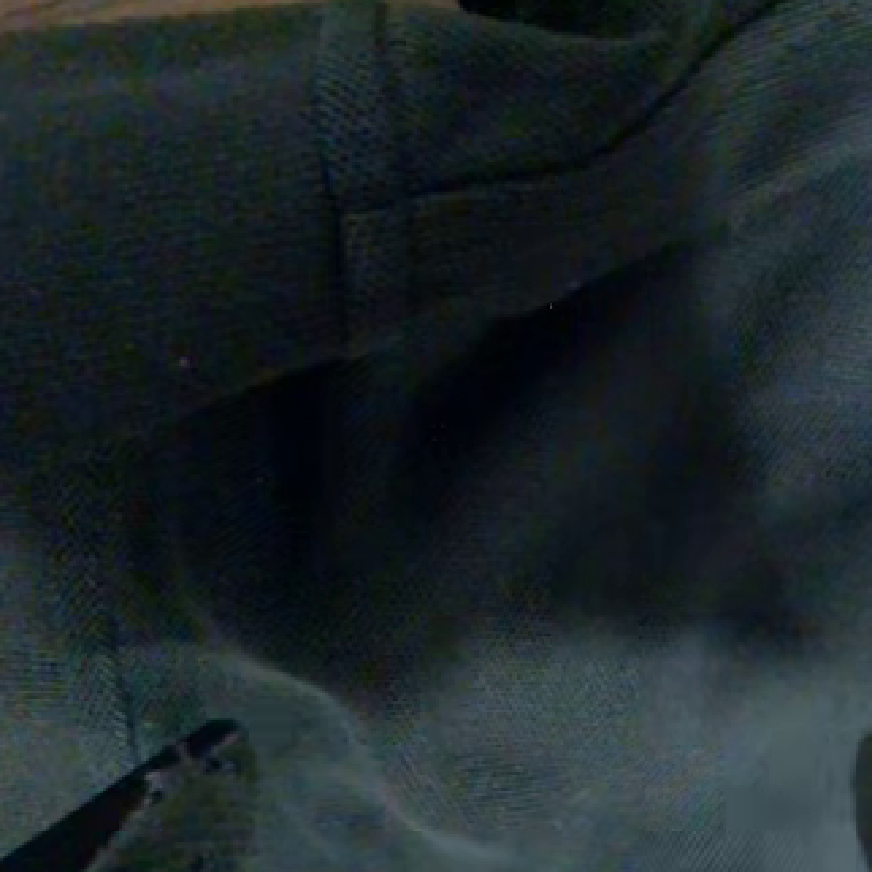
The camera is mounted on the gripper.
**Question:** Left or right: where is the black fabric at column 773, row 372 relative to the jaws?
A: left
B: right
**Answer:** B: right

**Question:** How far does the black fabric at column 773, row 372 lie from the point of view of this shot?
A: 7 centimeters
B: 19 centimeters
C: 11 centimeters
**Answer:** C: 11 centimeters

